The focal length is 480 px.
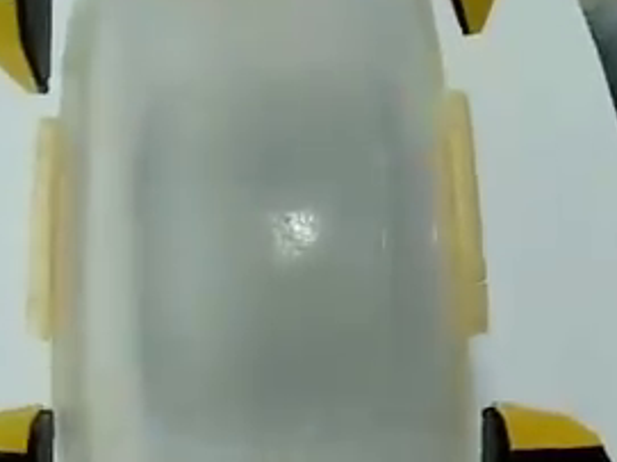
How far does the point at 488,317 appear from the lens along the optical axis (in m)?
0.183

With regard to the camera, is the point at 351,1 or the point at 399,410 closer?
the point at 399,410

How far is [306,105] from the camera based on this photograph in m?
0.194

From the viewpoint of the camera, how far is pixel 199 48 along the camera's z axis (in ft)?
0.649

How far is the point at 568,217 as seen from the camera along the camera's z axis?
18.7 cm

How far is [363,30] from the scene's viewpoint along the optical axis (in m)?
0.198

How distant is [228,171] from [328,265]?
5.5 centimetres

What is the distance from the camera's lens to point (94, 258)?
0.188m

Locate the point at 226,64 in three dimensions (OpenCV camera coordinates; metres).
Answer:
(-0.035, -0.071, 0.197)

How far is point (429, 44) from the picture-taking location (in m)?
0.197

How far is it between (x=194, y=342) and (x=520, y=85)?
0.580 ft

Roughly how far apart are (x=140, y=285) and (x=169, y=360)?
0.033 meters

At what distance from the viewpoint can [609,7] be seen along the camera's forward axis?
0.630 ft

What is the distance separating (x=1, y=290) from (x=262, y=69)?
15.5 centimetres

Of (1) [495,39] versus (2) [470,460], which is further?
(1) [495,39]

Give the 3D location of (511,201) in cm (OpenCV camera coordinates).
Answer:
(8.4, -1.1, 18.8)
